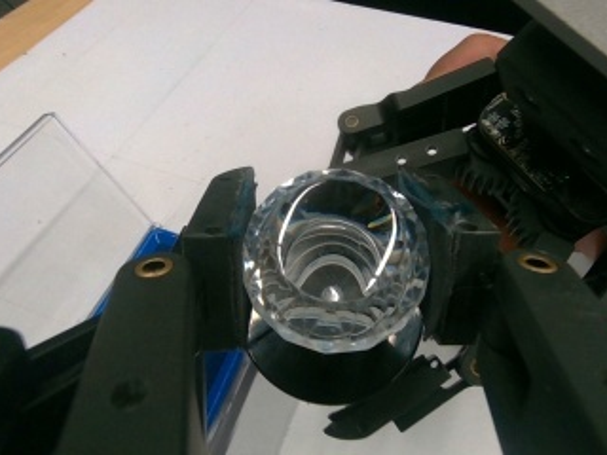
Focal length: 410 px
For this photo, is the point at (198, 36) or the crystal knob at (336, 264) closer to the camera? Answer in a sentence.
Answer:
Weighing the point at (198, 36) against the crystal knob at (336, 264) for camera distance, the nearer is the crystal knob at (336, 264).
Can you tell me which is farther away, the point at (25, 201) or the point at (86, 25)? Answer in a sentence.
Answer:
Comparing how far the point at (25, 201) and the point at (86, 25) are from the camera, the farther is the point at (86, 25).
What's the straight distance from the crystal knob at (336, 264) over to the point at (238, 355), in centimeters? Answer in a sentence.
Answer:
The segment joining the crystal knob at (336, 264) and the point at (238, 355) has a length of 13.0 centimeters.
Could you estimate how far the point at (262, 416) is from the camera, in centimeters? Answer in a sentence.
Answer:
The camera sees the point at (262, 416) at a depth of 20.5 centimeters.
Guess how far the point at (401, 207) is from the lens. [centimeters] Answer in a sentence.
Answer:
The estimated depth of the point at (401, 207) from the camera is 9.7 centimeters.
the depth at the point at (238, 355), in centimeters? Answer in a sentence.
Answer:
From the lens, the point at (238, 355) is about 20.7 centimeters away.
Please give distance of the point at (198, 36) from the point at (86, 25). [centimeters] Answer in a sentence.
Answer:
The point at (198, 36) and the point at (86, 25) sit about 11.3 centimeters from each other.
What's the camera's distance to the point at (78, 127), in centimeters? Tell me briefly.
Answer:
The point at (78, 127) is at a depth of 31.8 centimeters.
